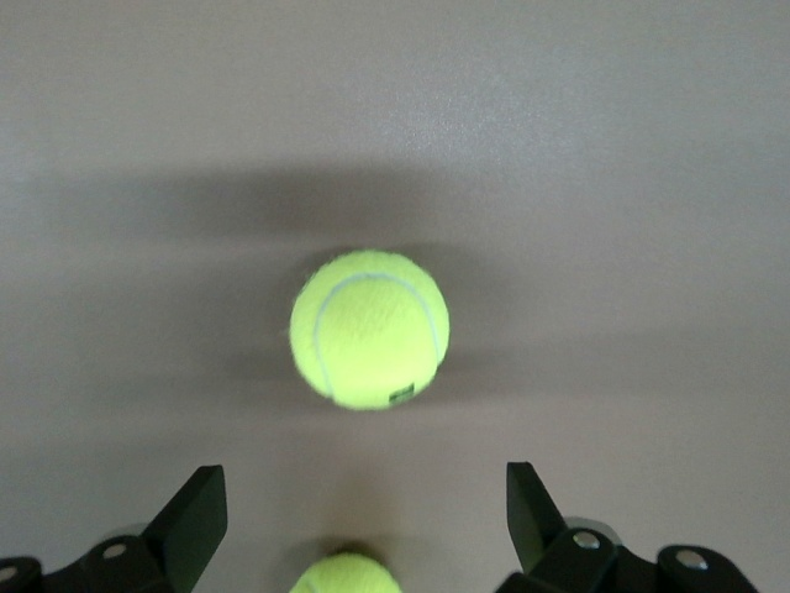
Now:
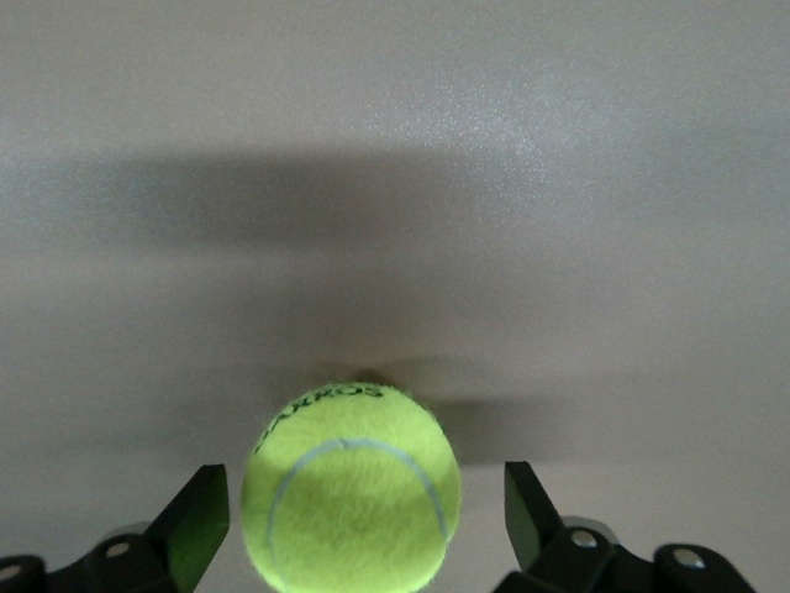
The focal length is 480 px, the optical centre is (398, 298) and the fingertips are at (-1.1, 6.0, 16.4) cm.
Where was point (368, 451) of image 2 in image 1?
[384, 280]
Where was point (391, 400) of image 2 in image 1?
[399, 257]
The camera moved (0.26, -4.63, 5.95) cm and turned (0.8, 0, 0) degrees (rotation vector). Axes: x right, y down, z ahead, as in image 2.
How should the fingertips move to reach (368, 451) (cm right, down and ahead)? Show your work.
In image 1: (384, 280)
Lens distortion: small
With the camera's turn undone = (384, 280) rotated by (-0.8, 0, 0) degrees = (384, 287)
Shift in y = 287 − 451 = -164 px
Pixels from centre = 287 − 298 = -11 px
Depth = (focal length × move down − pixels from centre × move ahead) ÷ shift = (480 × (-4.63) − (-11) × 5.95) ÷ (-164) = (-2222.4 − (-65.45)) ÷ (-164) = -2156.95 ÷ (-164) = 13.2 cm
Right of the camera = (x − centre x) × depth ÷ focal length = (368 − 398) × 13.2 ÷ 480 = -0.8 cm
Down from the camera = (y − centre y) × depth ÷ focal length = (451 − 298) × 13.2 ÷ 480 = 4.2 cm
Offset = (right, down, depth) − fingertips = (-0.8, 4.2, 13.2) − (-1.1, 6.0, 16.4) = (0.3, -1.8, -3.2) cm
Is that point where the fingertips would close? no
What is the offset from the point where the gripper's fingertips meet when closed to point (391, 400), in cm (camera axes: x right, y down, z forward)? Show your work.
In image 1: (399, 257)
Lens distortion: small
With the camera's turn undone = (399, 257) rotated by (-0.8, 0, 0) degrees = (399, 264)
Shift in y = 264 − 400 = -136 px
Pixels from centre = 264 − 298 = -34 px
Depth = (focal length × move down − pixels from centre × move ahead) ÷ shift = (480 × (-4.63) − (-34) × 5.95) ÷ (-136) = (-2222.4 − (-202.3)) ÷ (-136) = -2020.1 ÷ (-136) = 14.9 cm
Right of the camera = (x − centre x) × depth ÷ focal length = (391 − 398) × 14.9 ÷ 480 = -0.2 cm
Down from the camera = (y − centre y) × depth ÷ focal length = (400 − 298) × 14.9 ÷ 480 = 3.2 cm
Offset = (right, down, depth) − fingertips = (-0.2, 3.2, 14.9) − (-1.1, 6.0, 16.4) = (0.9, -2.8, -1.5) cm
Is that point where the fingertips would close? no
